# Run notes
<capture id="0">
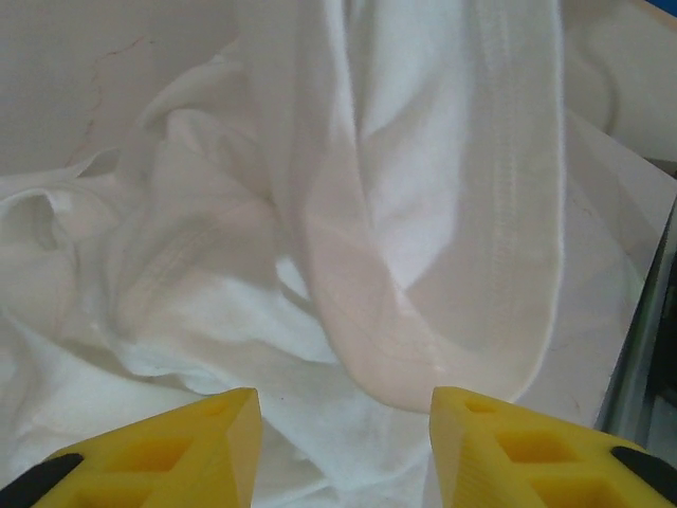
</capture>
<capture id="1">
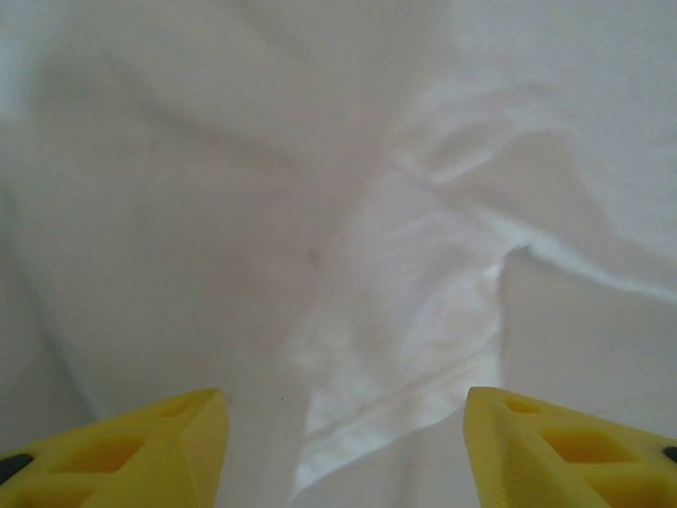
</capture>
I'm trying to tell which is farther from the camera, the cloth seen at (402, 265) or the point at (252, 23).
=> the cloth seen at (402, 265)
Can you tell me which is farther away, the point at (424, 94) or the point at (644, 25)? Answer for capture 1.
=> the point at (644, 25)
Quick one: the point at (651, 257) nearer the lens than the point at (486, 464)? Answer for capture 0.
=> no
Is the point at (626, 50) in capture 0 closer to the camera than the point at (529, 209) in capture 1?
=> no
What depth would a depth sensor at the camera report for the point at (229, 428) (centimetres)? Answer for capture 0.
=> about 7.3 centimetres
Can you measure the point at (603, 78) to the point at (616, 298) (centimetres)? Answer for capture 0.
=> about 36.7 centimetres
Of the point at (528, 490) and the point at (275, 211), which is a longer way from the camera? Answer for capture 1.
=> the point at (275, 211)
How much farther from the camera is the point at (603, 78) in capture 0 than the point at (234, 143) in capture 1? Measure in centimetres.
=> 40.9 centimetres
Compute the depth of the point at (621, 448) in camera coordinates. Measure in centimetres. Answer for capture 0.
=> about 6.4 centimetres
